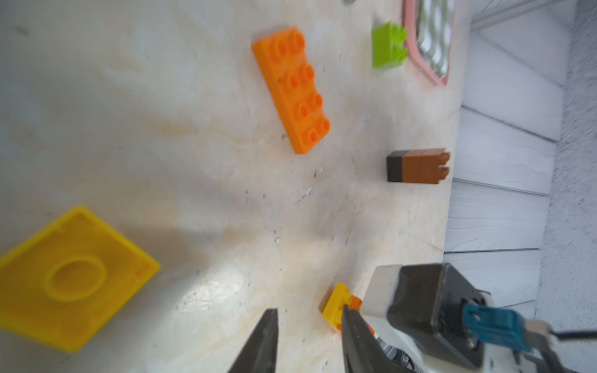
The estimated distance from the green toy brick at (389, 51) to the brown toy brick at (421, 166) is 11.6cm.
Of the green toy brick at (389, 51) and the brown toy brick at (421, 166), the brown toy brick is taller.
